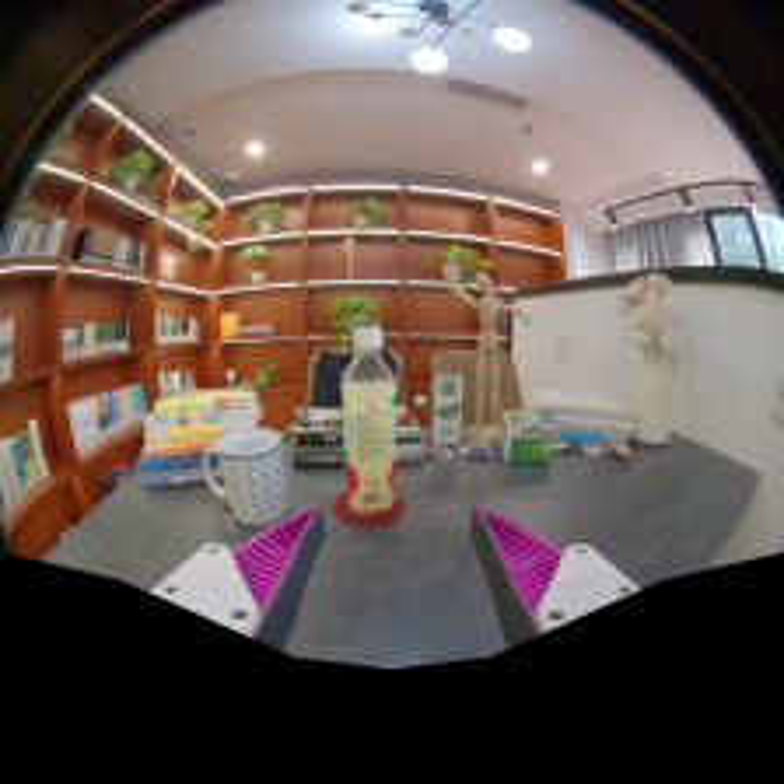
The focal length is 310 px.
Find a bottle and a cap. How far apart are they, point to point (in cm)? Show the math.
Bottle: pixel (369, 386), depth ≈ 32.2 cm
Cap: pixel (362, 337), depth ≈ 32.7 cm
Gap in the image plane ≈ 5.4 cm
Depth gap = 32.7 − 32.2 = 0.5 cm
Straight-line distance = √(gap in the image plane² + depth gap²) = √(5.4² + 0.5²) = 5.4 cm
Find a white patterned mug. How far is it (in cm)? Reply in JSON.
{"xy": [250, 463], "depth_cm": 29.3}
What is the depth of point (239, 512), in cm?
30.3
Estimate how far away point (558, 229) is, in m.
2.416
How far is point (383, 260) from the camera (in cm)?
243.2
